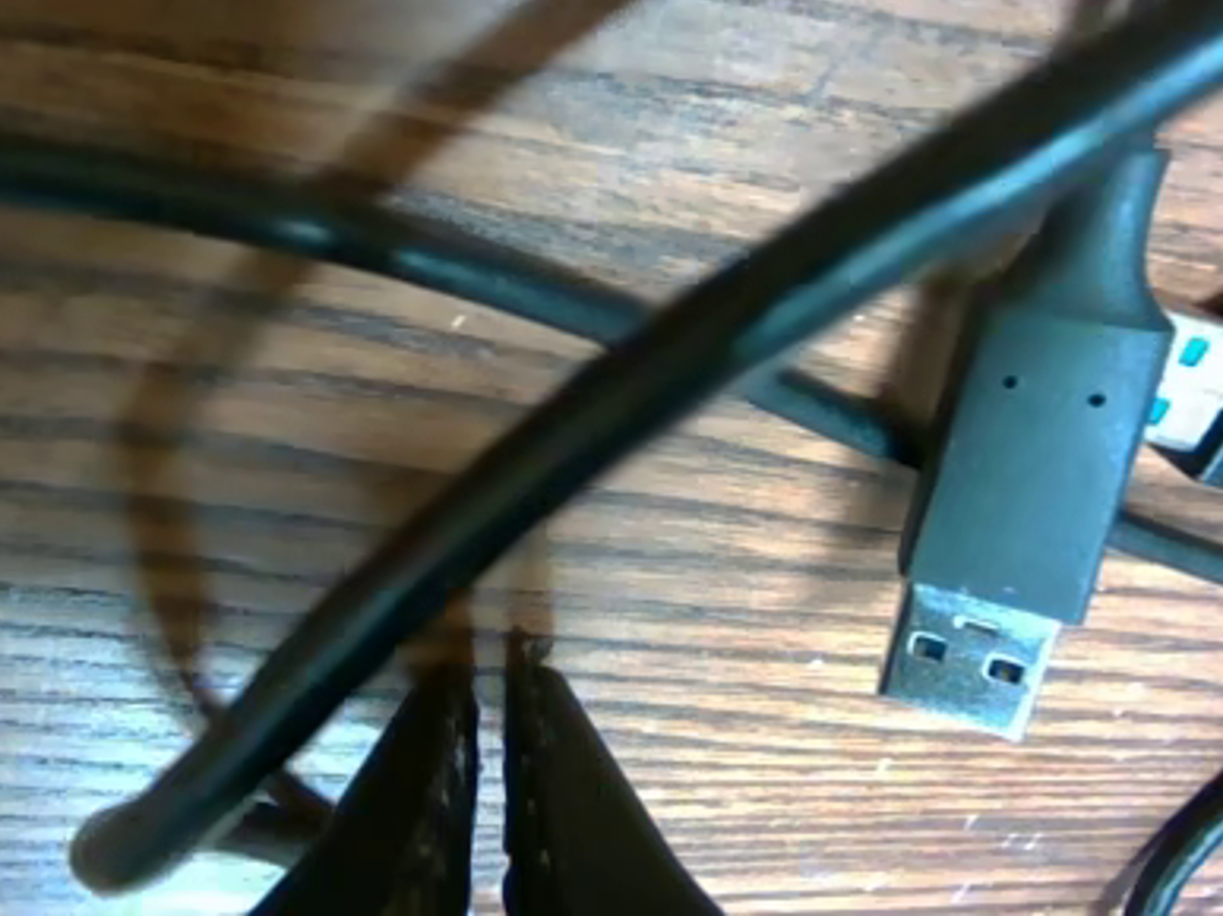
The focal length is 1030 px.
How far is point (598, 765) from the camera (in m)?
0.071
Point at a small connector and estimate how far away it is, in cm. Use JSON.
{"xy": [971, 649], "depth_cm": 8.7}
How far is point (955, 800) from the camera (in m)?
0.122
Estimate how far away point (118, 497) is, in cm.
7.8
